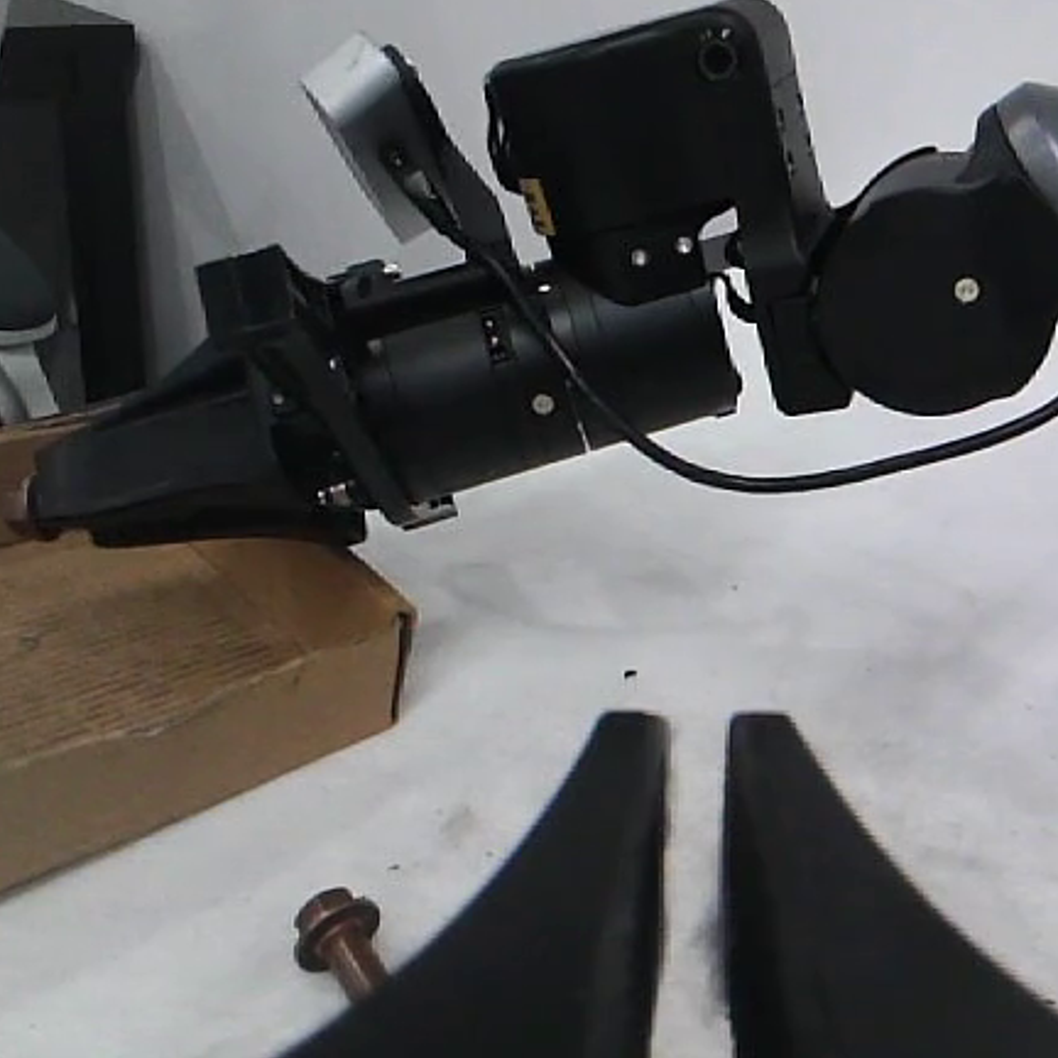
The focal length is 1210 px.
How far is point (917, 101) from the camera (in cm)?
76.9
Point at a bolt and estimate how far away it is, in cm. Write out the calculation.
Location: (339, 924)
Edges: (297, 945), (371, 945)
Apparent size = 371 - 297 = 74 px
Actual size ~ 1.6 cm
Distance from the camera = focal length * actual size / apparent size = 1210 * 1.6 / 74 = 26.2 cm
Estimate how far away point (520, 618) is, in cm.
41.3
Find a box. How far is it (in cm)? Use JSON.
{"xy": [94, 694], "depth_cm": 35.3}
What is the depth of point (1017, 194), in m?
0.29
